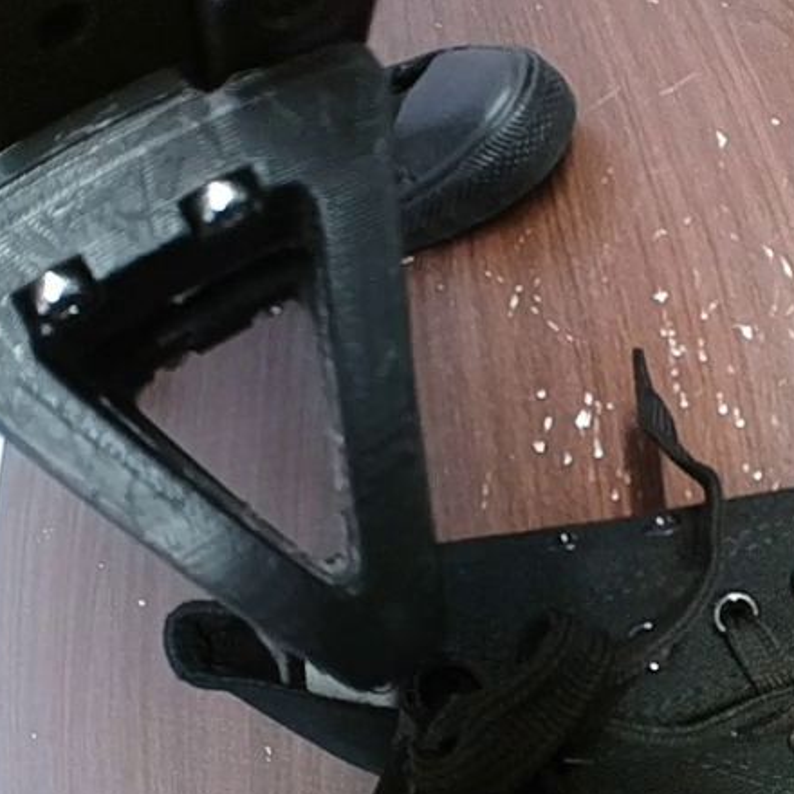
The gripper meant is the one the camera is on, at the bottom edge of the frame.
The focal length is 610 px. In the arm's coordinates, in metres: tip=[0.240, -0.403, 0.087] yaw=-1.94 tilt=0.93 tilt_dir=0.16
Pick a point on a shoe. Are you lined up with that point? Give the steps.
Shoe: at (482, 123)
Going straight down, the gripper lands at: (585, 718)
Error right in the picture: about -0.002 m
Error up in the picture: about 0.175 m
Picture right, in the arm's axes = (cos(yaw), sin(yaw)) = (cos(-1.94), sin(-1.94)) = (-0.361, -0.933)
Picture up, in the arm's axes = (-sin(yaw), cos(yaw)) = (0.933, -0.361)
Move = error right * picture right + error up * picture up = -0.002 * (-0.361, -0.933) + 0.175 * (0.933, -0.361) = (0.164, -0.061) m
New position = tip + move = (0.240, -0.403) + (0.164, -0.061) = (0.404, -0.464) m
Distance to move = sqrt(0.164^2 + (-0.061)^2) = 0.175 m
Lined up (within 0.02 m)? 0.175 >= 0.02, so no
